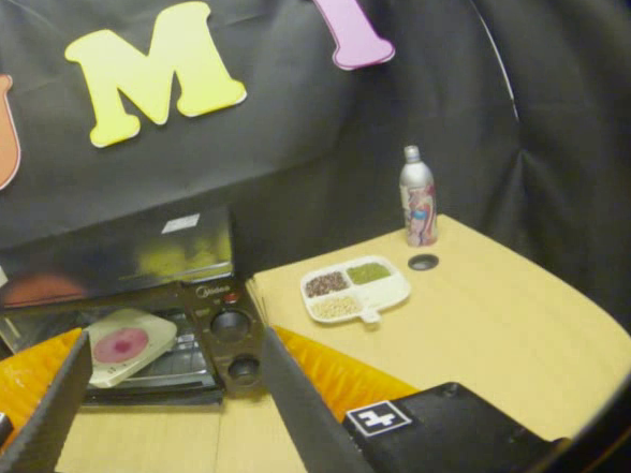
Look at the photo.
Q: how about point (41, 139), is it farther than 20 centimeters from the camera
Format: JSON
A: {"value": true}
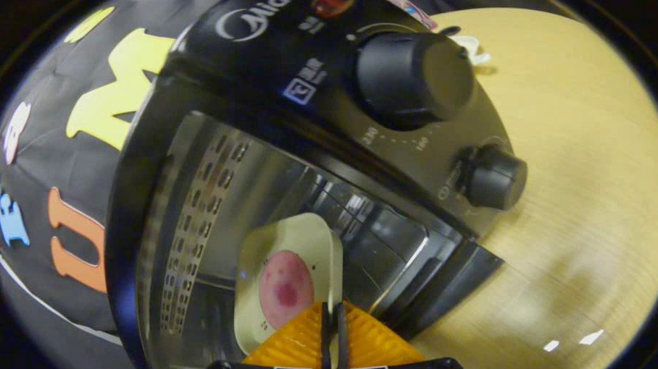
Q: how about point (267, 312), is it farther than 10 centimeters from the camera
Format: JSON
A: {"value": true}
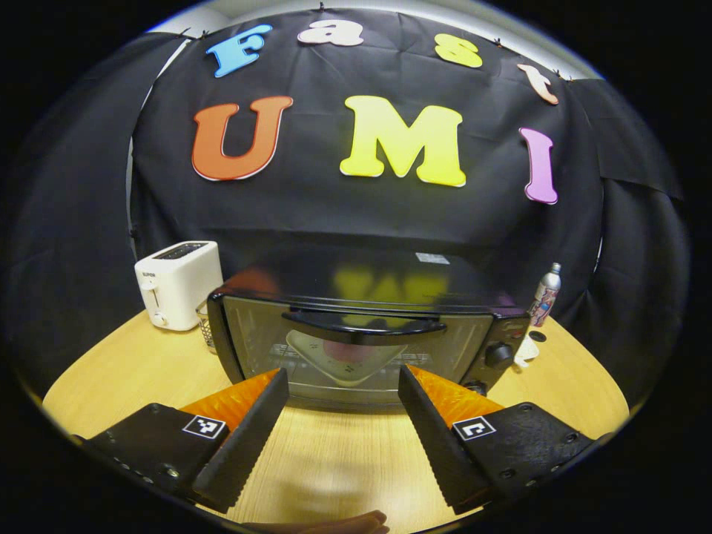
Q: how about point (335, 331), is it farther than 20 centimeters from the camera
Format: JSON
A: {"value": false}
